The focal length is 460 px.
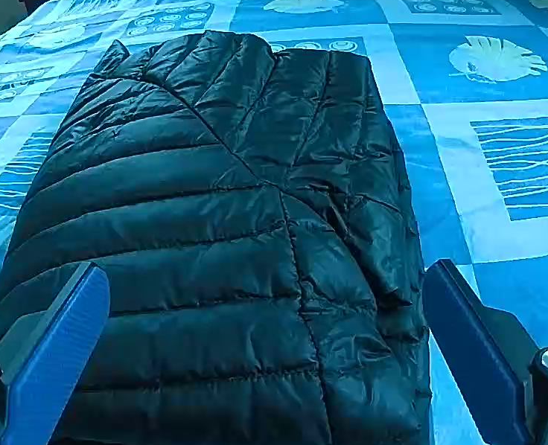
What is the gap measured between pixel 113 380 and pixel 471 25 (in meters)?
0.674

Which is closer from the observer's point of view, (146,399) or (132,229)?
(146,399)

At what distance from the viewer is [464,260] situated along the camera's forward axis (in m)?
0.317

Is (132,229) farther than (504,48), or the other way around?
(504,48)

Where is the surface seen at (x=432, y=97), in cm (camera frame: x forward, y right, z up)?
(47.8, 17.8, 13.6)

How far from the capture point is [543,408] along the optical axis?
0.069 metres

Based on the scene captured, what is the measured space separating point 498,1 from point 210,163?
2.343 feet

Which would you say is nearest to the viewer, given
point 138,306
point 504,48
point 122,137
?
point 138,306

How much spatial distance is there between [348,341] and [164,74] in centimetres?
26.5

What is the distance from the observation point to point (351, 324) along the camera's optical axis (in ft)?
0.635

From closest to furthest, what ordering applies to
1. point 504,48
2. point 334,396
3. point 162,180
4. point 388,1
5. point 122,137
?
1. point 334,396
2. point 162,180
3. point 122,137
4. point 504,48
5. point 388,1

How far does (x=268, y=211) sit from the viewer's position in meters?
0.227

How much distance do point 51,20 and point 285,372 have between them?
100.9 cm

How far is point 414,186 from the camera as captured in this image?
37.9 cm

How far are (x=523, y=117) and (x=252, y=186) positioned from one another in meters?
0.344

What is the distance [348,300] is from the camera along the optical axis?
0.204 meters

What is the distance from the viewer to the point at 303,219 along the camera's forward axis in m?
0.225

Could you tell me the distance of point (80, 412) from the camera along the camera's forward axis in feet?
0.625

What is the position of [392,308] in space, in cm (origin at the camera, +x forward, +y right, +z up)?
(22.4, 5.9, -4.4)

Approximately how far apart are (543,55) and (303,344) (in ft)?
1.864

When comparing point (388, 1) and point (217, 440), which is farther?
point (388, 1)

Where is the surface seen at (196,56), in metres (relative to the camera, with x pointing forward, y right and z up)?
(0.357, -0.064, 0.135)

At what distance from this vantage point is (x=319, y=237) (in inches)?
8.60
